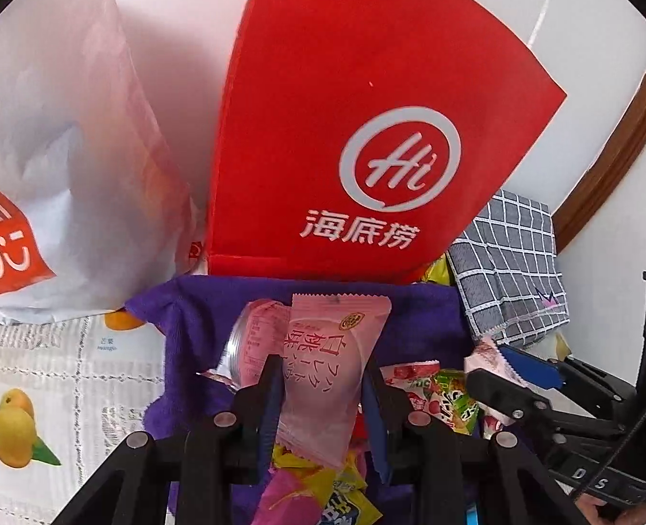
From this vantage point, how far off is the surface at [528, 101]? around 147 mm
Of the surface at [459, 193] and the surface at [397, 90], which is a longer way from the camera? the surface at [459, 193]
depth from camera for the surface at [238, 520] around 130 mm
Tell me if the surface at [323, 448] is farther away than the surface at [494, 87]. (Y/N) N
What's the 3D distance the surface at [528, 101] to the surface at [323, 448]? around 242 mm
